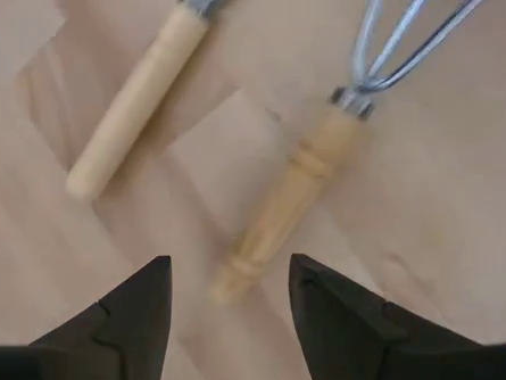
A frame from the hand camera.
**Question:** Viewing this photo on a small screen that starts at the top and scrolls down, which of the wooden-handled mini rake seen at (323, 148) or the wooden handle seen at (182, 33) comes into view first?
**Answer:** The wooden handle

**Question:** Which side of the wooden-handled mini rake, left or right in the camera view, faces away from the wooden handle?
**Answer:** Right

**Question:** Turn the image a quarter turn counterclockwise. Which of the wooden handle or the wooden-handled mini rake would then be further right?
**Answer:** The wooden-handled mini rake

**Question:** Suppose the wooden handle and the wooden-handled mini rake trade spots. Would the wooden handle then be the one farther left in the image?
**Answer:** No

